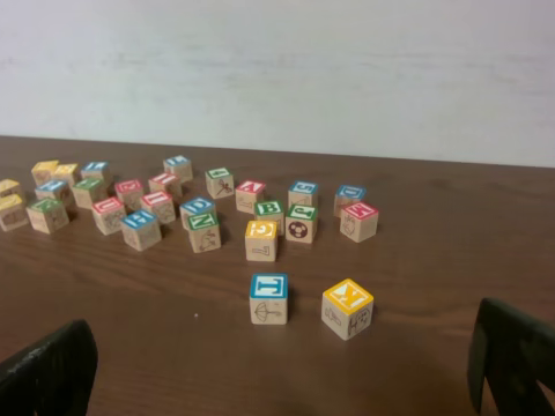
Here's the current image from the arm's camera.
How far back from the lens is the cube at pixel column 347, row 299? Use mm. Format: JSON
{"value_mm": 297}
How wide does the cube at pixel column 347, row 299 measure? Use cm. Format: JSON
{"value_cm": 4.4}
